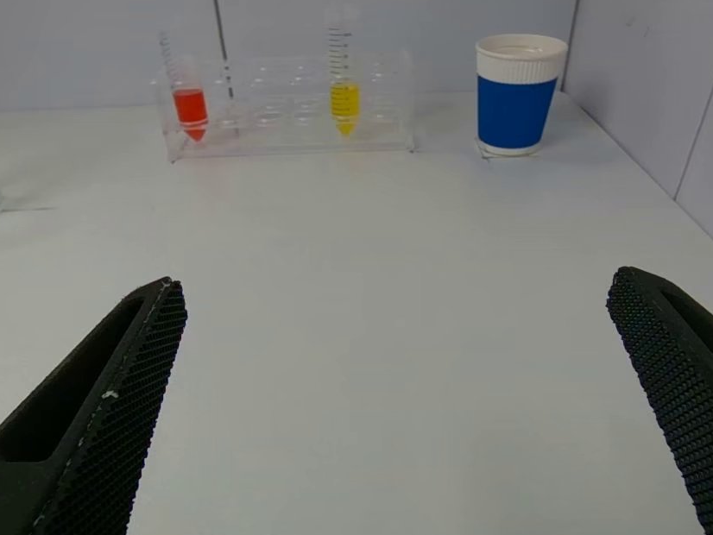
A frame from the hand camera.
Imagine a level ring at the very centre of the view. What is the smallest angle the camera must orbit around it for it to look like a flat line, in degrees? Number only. 34
